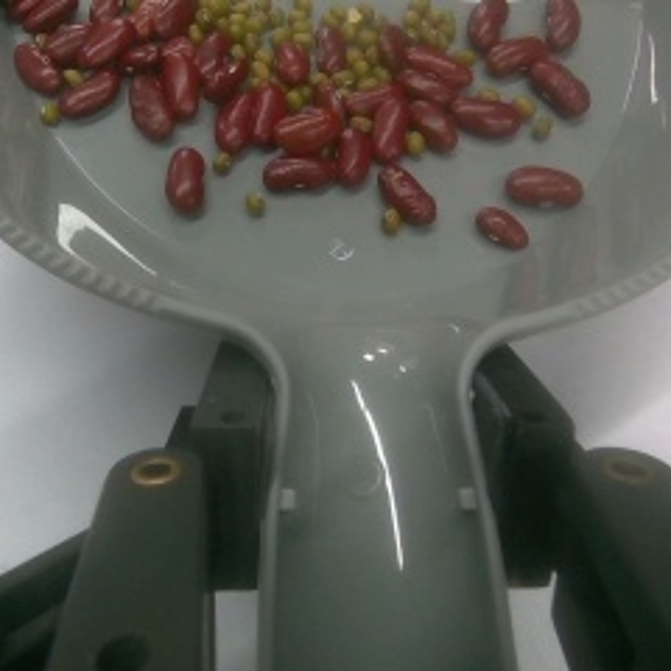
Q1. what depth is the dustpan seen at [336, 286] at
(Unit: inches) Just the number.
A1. 4.5

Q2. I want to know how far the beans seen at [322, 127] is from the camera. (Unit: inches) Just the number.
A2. 4.9

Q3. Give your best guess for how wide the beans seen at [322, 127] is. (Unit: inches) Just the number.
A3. 0.5

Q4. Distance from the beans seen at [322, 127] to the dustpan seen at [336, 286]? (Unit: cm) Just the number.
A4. 3.5

